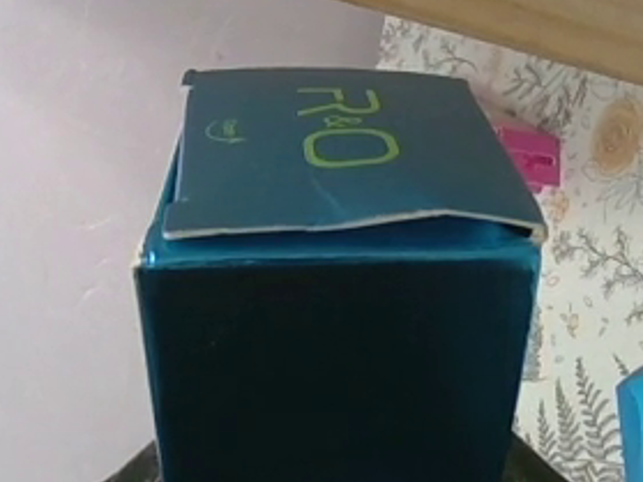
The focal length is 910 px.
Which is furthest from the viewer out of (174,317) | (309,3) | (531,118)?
(309,3)

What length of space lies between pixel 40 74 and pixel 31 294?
0.607 feet

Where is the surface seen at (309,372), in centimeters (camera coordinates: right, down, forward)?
(-0.1, 1.4, 9.3)

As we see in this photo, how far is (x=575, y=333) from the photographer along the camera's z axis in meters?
0.448

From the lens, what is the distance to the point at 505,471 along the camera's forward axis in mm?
105

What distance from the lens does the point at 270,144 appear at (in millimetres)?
108

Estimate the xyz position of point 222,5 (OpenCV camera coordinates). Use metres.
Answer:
(-0.086, -0.205, 0.816)

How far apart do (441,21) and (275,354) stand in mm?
183

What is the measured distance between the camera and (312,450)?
98 mm

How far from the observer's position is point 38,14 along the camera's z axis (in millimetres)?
773

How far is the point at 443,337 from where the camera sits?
0.092m

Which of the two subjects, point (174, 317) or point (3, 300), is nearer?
point (174, 317)

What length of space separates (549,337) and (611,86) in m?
0.131

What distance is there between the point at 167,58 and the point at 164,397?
0.742 meters

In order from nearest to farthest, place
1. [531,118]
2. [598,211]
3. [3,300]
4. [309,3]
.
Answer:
[598,211] < [531,118] < [3,300] < [309,3]

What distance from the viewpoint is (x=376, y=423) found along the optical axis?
0.097 meters

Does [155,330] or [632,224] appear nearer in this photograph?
[155,330]

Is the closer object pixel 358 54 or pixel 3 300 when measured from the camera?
pixel 3 300

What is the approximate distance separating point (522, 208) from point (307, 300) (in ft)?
0.080

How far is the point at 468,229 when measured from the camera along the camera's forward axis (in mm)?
91

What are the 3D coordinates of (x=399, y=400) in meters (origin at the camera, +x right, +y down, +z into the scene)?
(0.008, 0.017, 0.096)

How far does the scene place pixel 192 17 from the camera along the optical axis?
0.809 m

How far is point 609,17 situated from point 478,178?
7.38 inches
